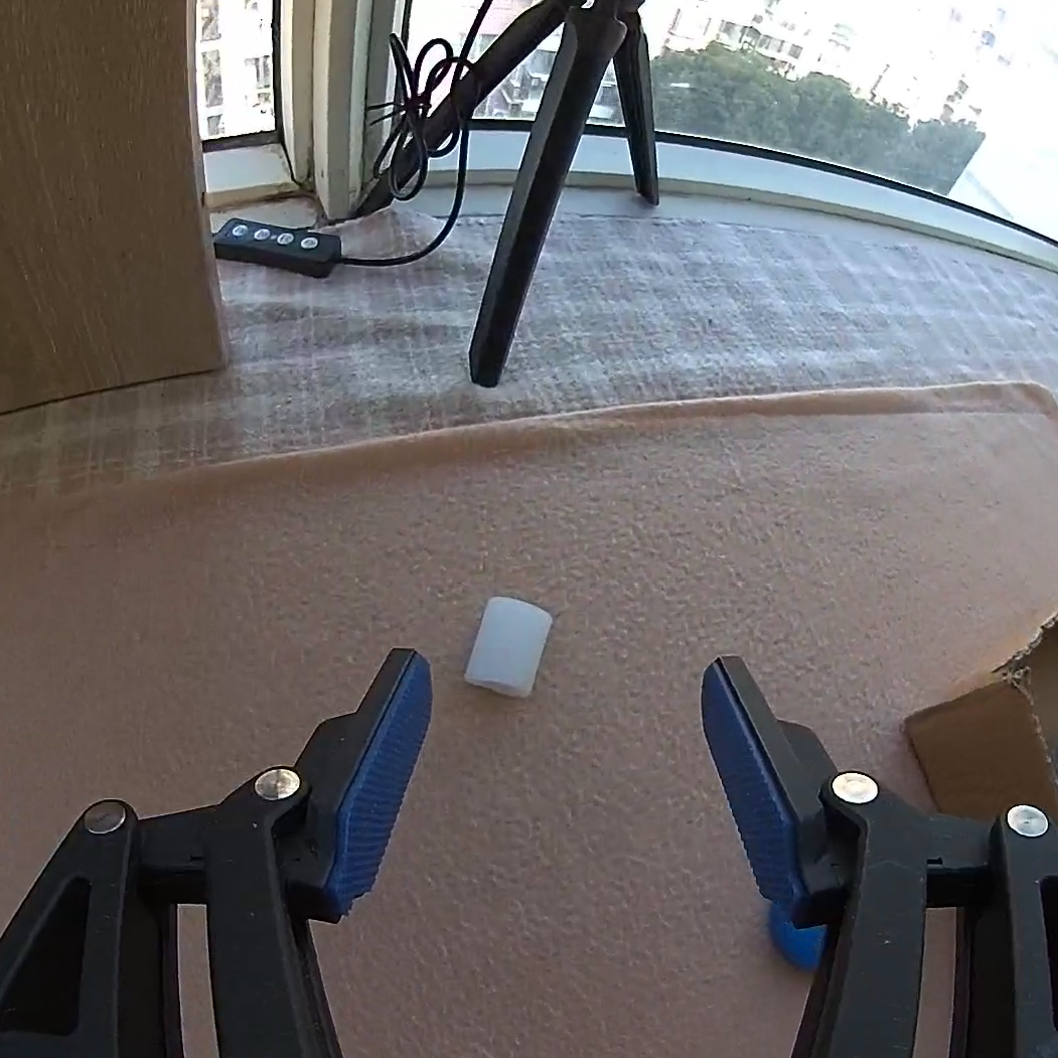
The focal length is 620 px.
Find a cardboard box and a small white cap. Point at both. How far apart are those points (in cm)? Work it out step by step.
Cardboard box: pixel (966, 721), depth ≈ 18.0 cm
Small white cap: pixel (508, 647), depth ≈ 18.9 cm
Gap in the image plane ≈ 16.6 cm
Depth gap = 18.9 - 18.0 = 0.9 cm
Straight-line distance = √(gap in the image plane² + depth gap²) = √(16.6² + 0.9²) = 16.6 cm
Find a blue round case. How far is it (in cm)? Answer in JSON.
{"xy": [795, 942], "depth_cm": 15.4}
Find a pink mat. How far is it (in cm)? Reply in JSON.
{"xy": [60, 670], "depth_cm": 15.4}
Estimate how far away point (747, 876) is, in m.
0.174
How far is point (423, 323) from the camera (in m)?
0.267
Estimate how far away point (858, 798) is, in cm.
6.9
